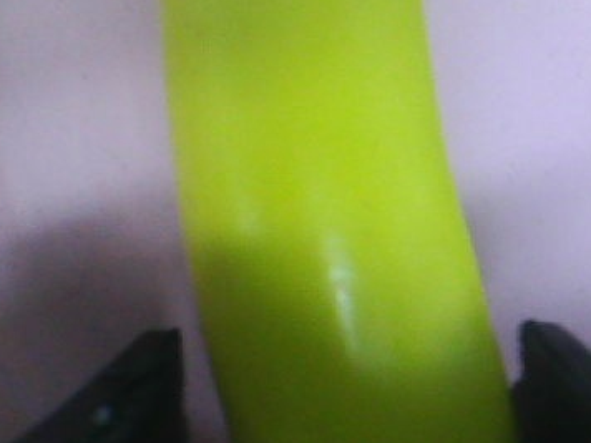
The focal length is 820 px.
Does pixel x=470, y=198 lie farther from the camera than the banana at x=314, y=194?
Yep.
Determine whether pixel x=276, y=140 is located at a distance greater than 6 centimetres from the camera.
Yep.
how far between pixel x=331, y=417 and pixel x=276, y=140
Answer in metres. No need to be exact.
Close to 0.03 metres.
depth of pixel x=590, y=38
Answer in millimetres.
145 millimetres, roughly.
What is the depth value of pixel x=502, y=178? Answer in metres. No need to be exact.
Approximately 0.14 metres.
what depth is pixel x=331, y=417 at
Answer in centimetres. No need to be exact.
About 9 centimetres.
